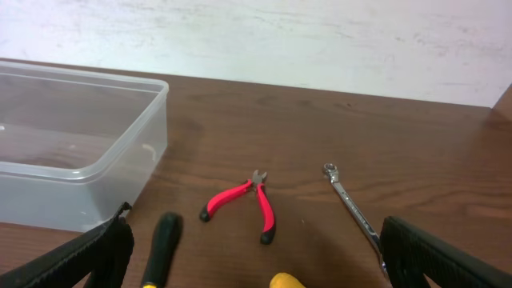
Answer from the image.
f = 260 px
### The black-handled screwdriver within 30 cm of the fingers' ends?
Yes

### Is the container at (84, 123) inside 21 cm of the manipulator's finger tips?
No

